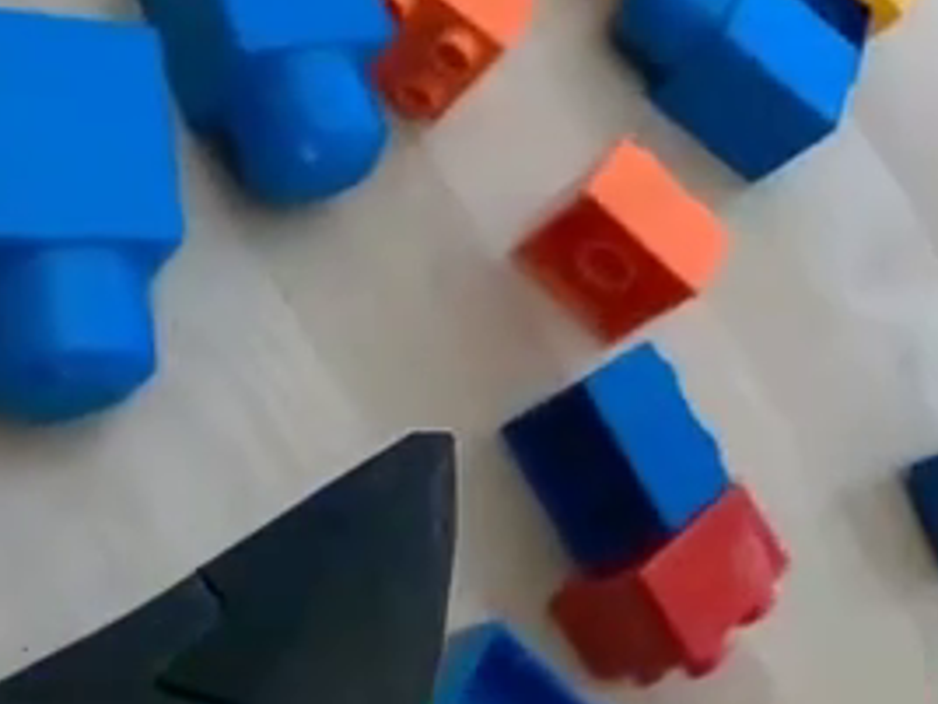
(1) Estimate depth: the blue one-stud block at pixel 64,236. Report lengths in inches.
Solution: Looks like 6.4 inches.
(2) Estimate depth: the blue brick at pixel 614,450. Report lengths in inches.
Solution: Looks like 8.1 inches.
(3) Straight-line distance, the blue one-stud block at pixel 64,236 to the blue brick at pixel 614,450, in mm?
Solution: About 98 millimetres apart.
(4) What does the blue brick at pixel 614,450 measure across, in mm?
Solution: I'd say 35 millimetres.
